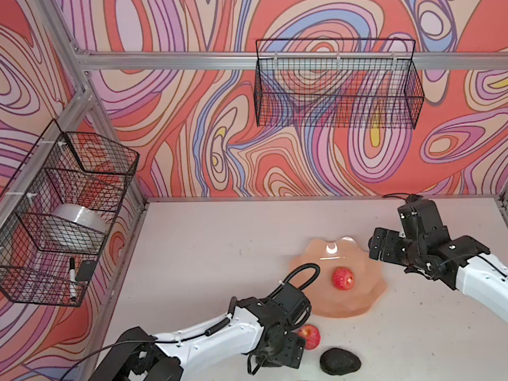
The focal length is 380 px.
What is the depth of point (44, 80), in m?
0.829
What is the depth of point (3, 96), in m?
0.713
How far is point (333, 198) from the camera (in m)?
1.277
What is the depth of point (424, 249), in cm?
67.5
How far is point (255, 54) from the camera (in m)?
0.881
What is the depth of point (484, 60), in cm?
136.4
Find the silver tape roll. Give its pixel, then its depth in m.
(91, 218), 0.750 m
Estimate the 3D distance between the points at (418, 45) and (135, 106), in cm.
73.5
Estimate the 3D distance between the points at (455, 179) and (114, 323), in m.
1.078
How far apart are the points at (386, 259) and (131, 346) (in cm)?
49.6
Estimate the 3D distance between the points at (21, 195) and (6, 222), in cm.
7.0
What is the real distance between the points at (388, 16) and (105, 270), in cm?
97.3
